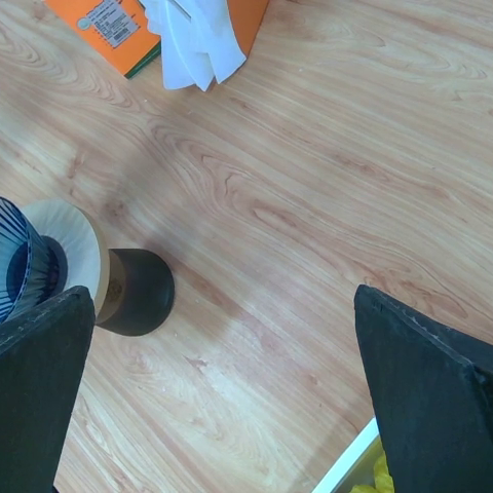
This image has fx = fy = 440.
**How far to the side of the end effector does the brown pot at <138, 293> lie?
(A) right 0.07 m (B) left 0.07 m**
(B) left 0.07 m

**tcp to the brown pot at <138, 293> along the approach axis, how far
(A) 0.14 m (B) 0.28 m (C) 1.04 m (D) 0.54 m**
(A) 0.14 m

